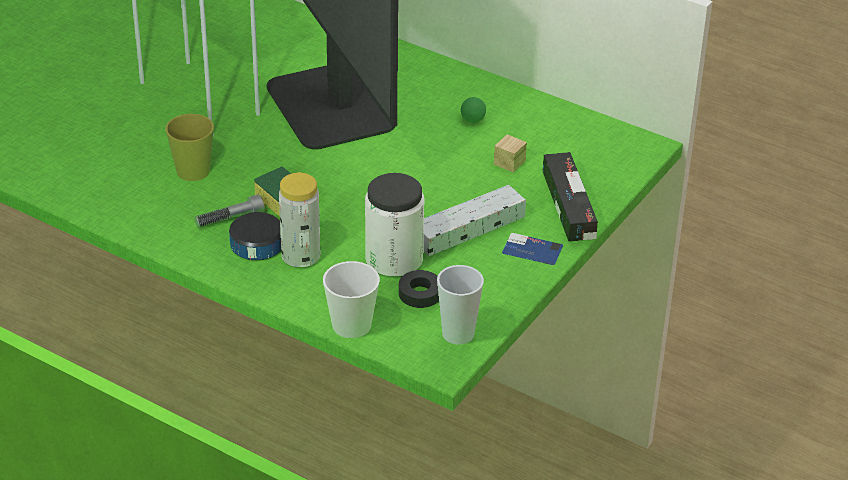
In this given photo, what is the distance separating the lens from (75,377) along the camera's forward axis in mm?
2442

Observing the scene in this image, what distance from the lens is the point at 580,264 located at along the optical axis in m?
2.84

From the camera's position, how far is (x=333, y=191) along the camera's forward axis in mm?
2945

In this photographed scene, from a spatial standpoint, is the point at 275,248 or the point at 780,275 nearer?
the point at 275,248

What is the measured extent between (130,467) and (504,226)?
0.74m

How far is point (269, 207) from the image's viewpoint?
2906mm

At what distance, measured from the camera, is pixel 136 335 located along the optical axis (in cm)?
375.2

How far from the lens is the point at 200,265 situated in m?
2.80

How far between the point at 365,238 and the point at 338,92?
39.6 cm

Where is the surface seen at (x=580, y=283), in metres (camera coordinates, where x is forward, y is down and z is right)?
(3.381, 0.081, 0.292)

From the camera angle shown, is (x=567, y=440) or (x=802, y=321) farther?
(x=802, y=321)

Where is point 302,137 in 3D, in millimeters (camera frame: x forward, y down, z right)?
(3042, -172, -204)

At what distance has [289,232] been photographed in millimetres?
2749

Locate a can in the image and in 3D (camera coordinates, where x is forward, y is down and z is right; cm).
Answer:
(255, 236), at (279.8, -0.5, -26.0)

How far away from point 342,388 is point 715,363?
0.77 metres

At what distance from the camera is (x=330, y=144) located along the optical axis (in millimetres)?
3034

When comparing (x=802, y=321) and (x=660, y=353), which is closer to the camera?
(x=660, y=353)

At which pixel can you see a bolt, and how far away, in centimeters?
[231,211], 286.5 centimeters

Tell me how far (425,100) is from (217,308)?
2.925 ft
